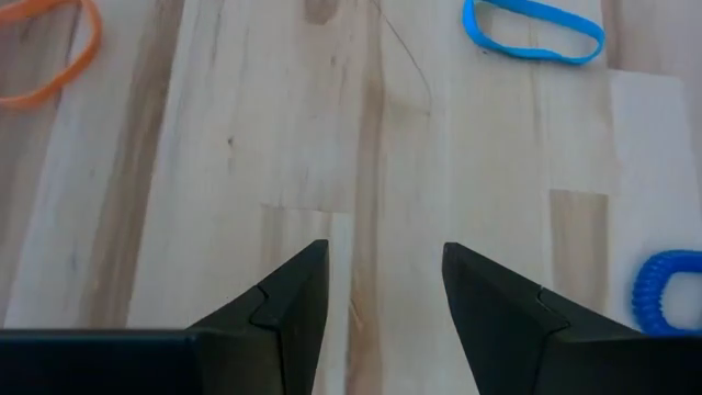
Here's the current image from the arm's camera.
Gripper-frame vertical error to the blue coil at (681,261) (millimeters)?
Go 27mm down.
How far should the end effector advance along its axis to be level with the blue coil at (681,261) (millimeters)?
Approx. 47mm.
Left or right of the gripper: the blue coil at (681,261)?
Right, I think.
